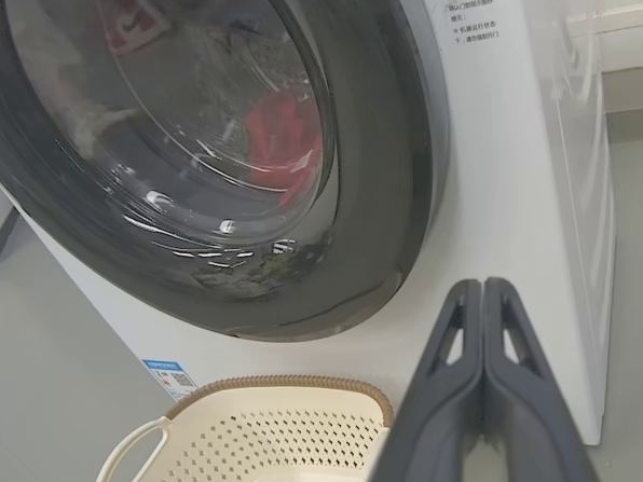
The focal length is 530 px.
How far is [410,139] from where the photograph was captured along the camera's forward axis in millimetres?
313

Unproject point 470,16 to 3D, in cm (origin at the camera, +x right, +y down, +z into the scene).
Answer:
(8.4, -13.2, 29.0)

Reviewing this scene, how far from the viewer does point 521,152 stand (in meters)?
0.326

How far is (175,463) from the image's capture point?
62.4cm

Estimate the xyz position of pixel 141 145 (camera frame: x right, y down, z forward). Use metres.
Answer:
(-0.172, -0.096, 0.568)

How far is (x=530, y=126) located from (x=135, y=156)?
0.392 metres

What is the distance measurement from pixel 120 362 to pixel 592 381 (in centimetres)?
81.8

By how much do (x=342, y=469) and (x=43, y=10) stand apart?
0.526m

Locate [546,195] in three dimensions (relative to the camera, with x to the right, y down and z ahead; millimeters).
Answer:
(151, -30, 336)

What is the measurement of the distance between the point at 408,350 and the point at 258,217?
0.632 ft

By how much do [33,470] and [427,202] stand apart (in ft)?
2.581

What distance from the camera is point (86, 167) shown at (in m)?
0.550

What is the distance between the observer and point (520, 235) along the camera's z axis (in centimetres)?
36.7

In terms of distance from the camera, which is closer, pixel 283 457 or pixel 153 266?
pixel 153 266

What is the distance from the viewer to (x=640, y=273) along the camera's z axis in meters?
0.647

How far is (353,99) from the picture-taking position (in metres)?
0.319

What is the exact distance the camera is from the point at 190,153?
594mm

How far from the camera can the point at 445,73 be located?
32.0cm

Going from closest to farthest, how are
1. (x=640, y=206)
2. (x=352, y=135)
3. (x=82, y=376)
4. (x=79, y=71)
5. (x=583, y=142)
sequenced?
(x=352, y=135) → (x=583, y=142) → (x=79, y=71) → (x=640, y=206) → (x=82, y=376)

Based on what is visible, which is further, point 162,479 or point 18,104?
point 162,479

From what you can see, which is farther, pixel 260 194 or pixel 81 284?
pixel 81 284

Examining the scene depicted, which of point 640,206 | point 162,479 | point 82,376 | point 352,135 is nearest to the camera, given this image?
point 352,135

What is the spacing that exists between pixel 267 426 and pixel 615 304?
45.3cm
